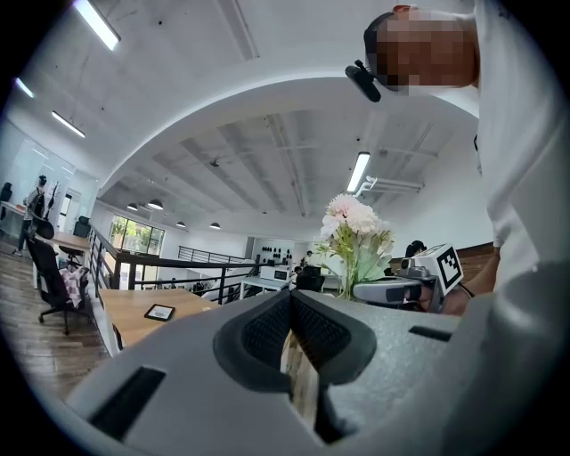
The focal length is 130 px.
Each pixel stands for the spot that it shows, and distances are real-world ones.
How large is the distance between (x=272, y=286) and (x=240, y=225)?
4.927 m

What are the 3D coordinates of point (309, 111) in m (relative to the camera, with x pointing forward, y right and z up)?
(1.815, 0.381, 1.922)

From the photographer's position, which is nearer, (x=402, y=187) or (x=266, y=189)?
(x=402, y=187)

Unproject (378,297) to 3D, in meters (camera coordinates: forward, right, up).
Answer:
(0.150, 0.124, -0.097)

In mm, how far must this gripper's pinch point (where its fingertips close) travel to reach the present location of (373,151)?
2666

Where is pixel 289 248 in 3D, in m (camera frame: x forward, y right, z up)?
(6.079, 0.152, -0.961)

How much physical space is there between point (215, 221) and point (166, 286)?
5093 millimetres

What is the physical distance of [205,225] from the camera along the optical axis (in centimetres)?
658.8

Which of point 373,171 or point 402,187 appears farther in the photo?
point 373,171

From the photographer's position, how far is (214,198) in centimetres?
575.6

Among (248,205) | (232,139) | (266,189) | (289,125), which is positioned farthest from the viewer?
(248,205)

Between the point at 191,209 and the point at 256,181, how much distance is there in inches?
197.26

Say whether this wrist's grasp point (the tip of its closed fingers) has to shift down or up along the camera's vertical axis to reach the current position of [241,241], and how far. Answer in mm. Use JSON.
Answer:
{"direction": "down", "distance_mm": 656}

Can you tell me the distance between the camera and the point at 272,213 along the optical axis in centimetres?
654.3

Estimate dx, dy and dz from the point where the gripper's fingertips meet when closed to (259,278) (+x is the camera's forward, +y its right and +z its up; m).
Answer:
(2.519, -0.561, -1.001)

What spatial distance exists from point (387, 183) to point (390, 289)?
3.070 m

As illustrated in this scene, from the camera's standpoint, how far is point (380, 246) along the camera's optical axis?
0.603ft

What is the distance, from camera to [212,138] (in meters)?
2.658

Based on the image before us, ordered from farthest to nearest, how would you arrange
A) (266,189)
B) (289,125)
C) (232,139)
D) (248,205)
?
(248,205) > (266,189) > (232,139) > (289,125)

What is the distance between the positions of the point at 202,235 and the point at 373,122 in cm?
787.6

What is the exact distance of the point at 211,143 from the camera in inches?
111.48

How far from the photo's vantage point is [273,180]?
4.226 metres

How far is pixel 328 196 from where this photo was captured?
4.531 metres

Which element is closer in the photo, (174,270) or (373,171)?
(373,171)

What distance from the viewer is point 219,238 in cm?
639.3

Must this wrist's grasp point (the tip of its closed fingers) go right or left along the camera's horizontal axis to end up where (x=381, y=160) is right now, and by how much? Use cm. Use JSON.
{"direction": "right", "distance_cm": 206.2}

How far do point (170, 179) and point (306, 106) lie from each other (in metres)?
5.922
